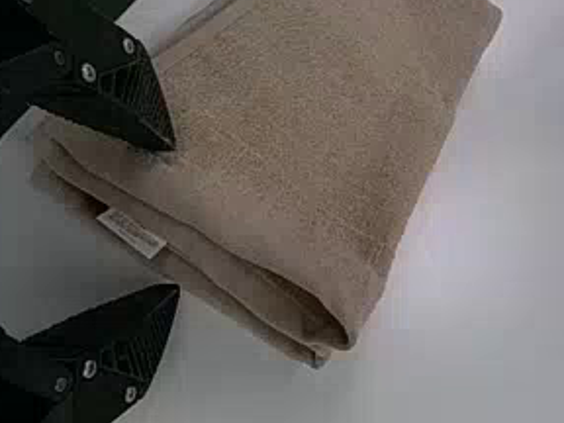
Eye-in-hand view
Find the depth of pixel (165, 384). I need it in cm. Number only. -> 18.1
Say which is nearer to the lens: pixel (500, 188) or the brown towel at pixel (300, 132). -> brown towel at pixel (300, 132)
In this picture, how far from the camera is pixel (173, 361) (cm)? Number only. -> 18.5
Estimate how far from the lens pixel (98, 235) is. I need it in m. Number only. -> 0.193
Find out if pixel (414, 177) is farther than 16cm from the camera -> Yes
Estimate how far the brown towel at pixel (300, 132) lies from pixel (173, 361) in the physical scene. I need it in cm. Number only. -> 13.6
